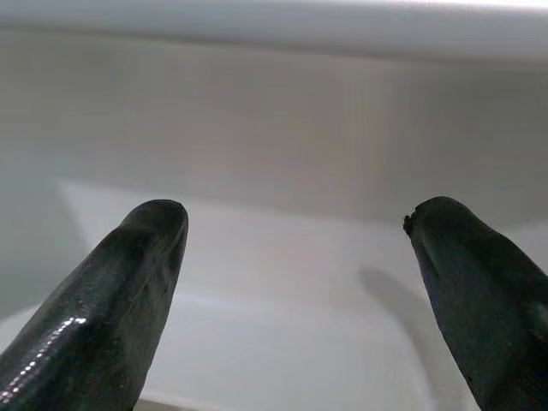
From the viewpoint of this photo, the surface at (243,345) is 0.186 m away.
Judging by eye, the surface at (505,381) is 0.062 m from the camera.
Seen from the camera, the surface at (478,259) lies at a depth of 0.069 m.
In this image, the depth of the surface at (157,227) is roughly 0.078 m.
In the real scene, the surface at (478,259) and the surface at (505,381) are separated by 0.022 m, point to point.
